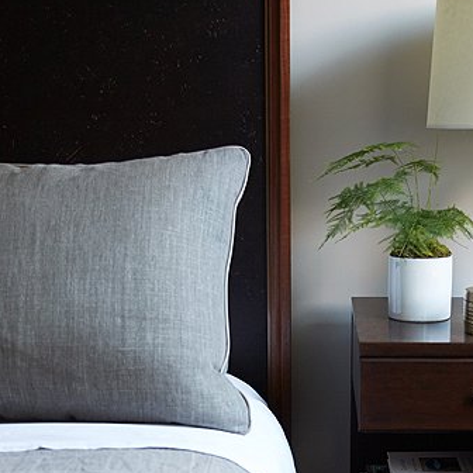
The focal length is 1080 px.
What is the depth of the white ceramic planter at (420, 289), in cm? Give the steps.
Opposite edges: (420, 258), (420, 323)
True size ≈ 12.4 cm
Size in pixels = 323 − 258 = 65 px
Depth = focal length × true size ÷ size in pixels = 1080 × 12.4 ÷ 65 = 206.0 cm
